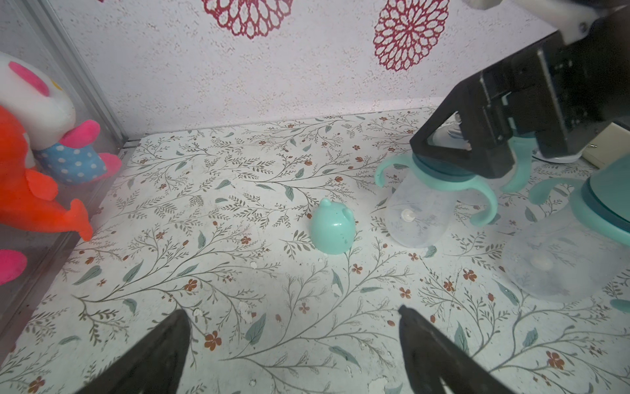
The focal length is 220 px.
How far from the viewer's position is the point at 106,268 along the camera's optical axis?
1.030ft

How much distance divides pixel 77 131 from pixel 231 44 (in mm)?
318

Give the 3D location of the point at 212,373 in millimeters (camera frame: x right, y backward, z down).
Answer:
(-91, -230, 175)

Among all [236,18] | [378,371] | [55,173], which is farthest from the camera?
[236,18]

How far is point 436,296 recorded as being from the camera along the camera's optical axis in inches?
10.59

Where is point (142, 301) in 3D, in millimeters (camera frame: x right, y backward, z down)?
(-199, -280, 128)

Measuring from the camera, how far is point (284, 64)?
1.670 feet

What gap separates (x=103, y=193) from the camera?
0.41 meters

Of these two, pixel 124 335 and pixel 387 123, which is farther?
pixel 387 123

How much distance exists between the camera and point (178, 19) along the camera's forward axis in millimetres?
435

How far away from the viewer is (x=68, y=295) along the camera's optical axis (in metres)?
0.29

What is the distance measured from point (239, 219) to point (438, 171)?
28.3 cm

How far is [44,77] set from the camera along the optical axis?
29.6cm

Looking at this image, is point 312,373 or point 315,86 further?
point 315,86

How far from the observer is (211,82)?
0.52 m

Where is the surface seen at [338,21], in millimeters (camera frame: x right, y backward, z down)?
(83, -466, -343)

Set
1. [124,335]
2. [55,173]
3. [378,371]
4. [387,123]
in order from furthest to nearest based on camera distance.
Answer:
[387,123]
[55,173]
[124,335]
[378,371]

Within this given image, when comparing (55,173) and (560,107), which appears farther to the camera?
(55,173)

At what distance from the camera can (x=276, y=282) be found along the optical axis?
0.29 metres

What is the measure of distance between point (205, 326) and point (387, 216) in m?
0.27

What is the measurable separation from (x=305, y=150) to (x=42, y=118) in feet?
1.33

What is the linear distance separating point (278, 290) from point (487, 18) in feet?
2.30

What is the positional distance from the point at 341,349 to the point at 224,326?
13.5 cm
